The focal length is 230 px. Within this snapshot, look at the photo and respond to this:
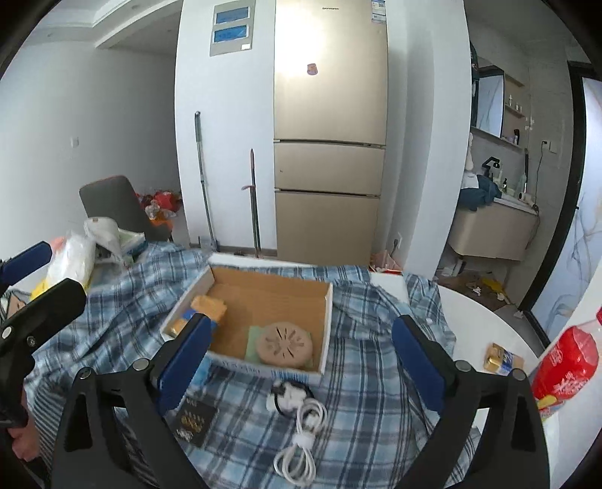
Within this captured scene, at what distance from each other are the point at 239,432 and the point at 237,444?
17mm

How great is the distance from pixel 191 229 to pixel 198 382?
1870 mm

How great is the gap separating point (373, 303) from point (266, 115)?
1441 millimetres

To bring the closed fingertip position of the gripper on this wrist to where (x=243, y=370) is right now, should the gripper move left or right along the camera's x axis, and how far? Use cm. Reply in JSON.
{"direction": "left", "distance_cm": 7.7}

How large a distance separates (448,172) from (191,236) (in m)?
2.015

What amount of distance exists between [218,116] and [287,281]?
4.972 feet

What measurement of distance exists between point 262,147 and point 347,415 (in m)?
1.587

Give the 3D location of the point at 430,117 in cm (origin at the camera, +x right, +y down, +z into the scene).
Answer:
(67.0, -68.6, 89.7)

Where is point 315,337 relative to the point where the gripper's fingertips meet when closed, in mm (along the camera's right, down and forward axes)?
(24, 99, 216)

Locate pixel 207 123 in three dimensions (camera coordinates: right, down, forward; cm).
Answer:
(-67.6, -93.8, 141.6)

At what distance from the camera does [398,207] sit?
147.8cm

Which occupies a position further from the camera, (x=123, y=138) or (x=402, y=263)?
(x=123, y=138)

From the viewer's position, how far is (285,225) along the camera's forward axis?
1206mm

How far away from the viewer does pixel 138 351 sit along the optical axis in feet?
0.928

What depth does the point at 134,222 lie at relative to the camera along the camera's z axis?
91.6 cm

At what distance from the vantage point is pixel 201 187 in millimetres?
1677

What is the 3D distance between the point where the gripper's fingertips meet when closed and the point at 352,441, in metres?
0.209

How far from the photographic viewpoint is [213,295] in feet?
1.352

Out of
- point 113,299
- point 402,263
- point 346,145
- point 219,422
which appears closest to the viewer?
point 219,422

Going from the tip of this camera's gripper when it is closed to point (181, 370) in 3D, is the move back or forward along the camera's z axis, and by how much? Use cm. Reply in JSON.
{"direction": "back", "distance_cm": 5.6}

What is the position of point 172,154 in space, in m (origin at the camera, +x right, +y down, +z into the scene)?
(-1.958, -1.496, 2.942)

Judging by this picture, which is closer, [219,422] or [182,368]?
[182,368]

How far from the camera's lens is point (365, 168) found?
3.277 feet

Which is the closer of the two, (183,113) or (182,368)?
(182,368)

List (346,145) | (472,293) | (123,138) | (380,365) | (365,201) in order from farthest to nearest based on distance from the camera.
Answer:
1. (123,138)
2. (472,293)
3. (365,201)
4. (346,145)
5. (380,365)

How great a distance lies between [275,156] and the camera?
40.49 inches

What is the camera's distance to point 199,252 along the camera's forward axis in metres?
0.538
